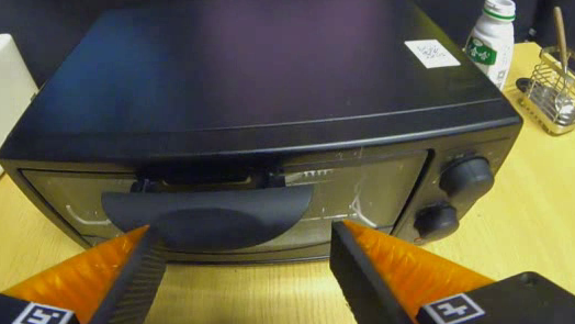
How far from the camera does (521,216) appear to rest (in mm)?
324

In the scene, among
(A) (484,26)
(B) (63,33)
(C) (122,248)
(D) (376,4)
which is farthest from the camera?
(B) (63,33)

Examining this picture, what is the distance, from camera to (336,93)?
0.192 m

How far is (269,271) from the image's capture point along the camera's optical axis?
311mm

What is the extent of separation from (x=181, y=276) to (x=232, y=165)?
7.94 inches

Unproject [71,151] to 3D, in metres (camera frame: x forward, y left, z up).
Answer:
(0.164, 0.111, 0.001)

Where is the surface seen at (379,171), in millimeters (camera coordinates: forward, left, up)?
(188, -49, -7)

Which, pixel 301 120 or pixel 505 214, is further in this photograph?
pixel 505 214

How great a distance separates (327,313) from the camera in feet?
0.938

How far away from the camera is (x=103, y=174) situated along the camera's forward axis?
0.169 meters

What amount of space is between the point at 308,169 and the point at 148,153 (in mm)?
78

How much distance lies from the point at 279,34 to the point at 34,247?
1.152ft

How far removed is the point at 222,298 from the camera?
0.296m

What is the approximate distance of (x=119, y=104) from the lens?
189mm

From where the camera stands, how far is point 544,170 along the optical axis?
35.5cm

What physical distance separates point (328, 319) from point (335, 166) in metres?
0.187

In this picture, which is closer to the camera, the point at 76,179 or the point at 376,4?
the point at 76,179

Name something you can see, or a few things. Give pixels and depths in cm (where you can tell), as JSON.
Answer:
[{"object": "black toaster oven", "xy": [260, 81], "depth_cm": 20.1}, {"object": "green label", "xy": [484, 51], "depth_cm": 35.6}, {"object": "dark curved handle", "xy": [207, 215], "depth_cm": 15.9}, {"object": "stick", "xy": [562, 38]}]
